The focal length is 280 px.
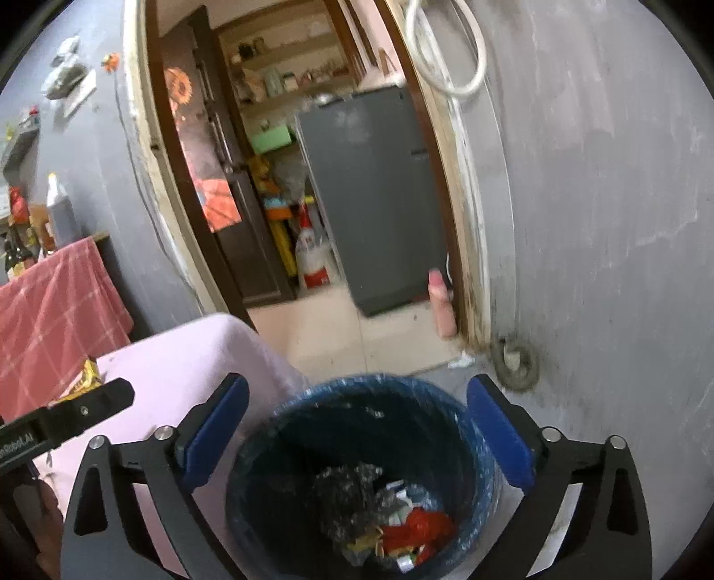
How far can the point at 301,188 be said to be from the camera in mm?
1642

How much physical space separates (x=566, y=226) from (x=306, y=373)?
2.988ft

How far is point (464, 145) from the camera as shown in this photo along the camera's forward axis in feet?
1.707

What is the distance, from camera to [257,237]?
1.366m

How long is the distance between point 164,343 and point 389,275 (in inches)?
33.87

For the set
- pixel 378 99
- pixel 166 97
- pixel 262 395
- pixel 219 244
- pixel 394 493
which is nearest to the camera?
pixel 262 395

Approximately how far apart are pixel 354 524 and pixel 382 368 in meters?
0.583

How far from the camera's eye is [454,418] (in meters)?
0.249

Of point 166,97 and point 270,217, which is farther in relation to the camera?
point 270,217

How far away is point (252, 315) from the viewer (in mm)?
1518

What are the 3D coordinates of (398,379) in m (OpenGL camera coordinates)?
(0.052, -0.096, -0.312)

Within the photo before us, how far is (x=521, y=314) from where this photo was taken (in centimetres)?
67.5

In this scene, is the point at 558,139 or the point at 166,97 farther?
the point at 166,97

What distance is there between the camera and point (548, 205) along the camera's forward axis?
1.416ft

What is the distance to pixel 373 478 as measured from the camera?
0.356 meters

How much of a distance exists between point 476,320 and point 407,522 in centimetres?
59.4

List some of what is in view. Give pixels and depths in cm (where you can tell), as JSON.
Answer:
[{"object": "grey wall", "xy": [603, 223]}, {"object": "pink bottle", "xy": [442, 308], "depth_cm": 85.5}, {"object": "blue trash bin", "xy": [286, 420], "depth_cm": 31.1}, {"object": "grey fridge", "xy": [375, 196], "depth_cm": 92.6}, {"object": "red checked cloth", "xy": [49, 321]}]

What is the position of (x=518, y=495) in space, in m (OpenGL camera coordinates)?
(0.340, -0.408, -0.377)
